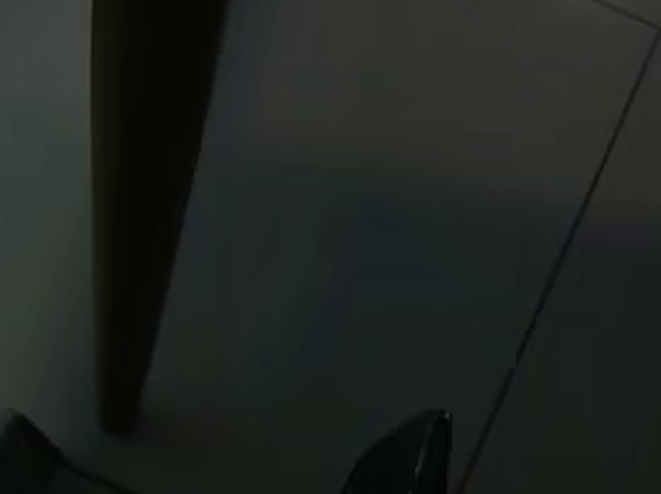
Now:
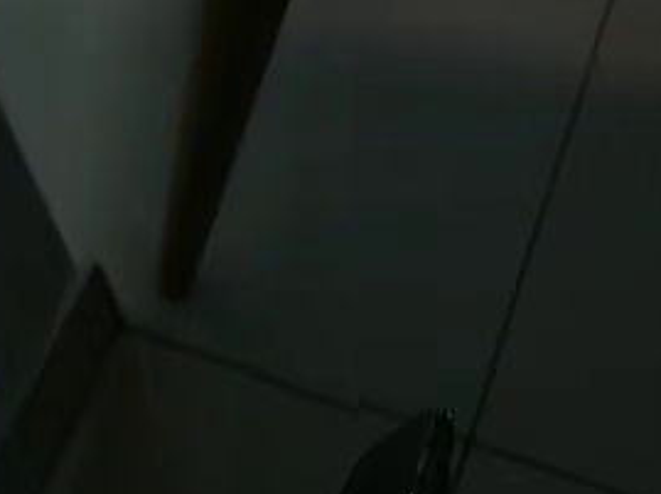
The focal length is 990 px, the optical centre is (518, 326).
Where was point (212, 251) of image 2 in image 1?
[162, 386]
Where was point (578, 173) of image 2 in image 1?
[563, 318]
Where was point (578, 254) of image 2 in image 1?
[553, 409]
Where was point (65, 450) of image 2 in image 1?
out of view
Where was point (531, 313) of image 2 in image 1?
[494, 472]
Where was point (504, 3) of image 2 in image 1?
[504, 126]
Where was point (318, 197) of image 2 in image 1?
[280, 332]
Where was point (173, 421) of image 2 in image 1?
out of view
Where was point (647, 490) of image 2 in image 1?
out of view
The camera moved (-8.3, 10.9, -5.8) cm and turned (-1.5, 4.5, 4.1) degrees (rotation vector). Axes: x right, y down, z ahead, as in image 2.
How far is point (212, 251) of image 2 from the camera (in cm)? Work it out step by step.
Match in image 1: (162, 386)
Lens distortion: small
Without the rotation = (162, 386) rotated by (1.5, -4.5, -4.1) degrees = (77, 390)
Shift in y = 390 − 251 = 139 px
Pixels from centre = 390 − 326 = 64 px
Depth = (focal length × move down − pixels from centre × move ahead) ÷ shift = (990 × 10.9 − 64 × (-5.8)) ÷ 139 = (10791 − (-371.2)) ÷ 139 = 11162.2 ÷ 139 = 80.3 cm
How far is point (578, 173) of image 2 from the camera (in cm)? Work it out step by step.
Match in image 1: (563, 318)
Lens distortion: small
Without the rotation = (563, 318) rotated by (1.5, -4.5, -4.1) degrees = (484, 292)
Shift in y = 292 − 173 = 119 px
Pixels from centre = 292 − 326 = -34 px
Depth = (focal length × move down − pixels from centre × move ahead) ÷ shift = (990 × 10.9 − (-34) × (-5.8)) ÷ 119 = (10791 − 197.2) ÷ 119 = 10593.8 ÷ 119 = 89.0 cm
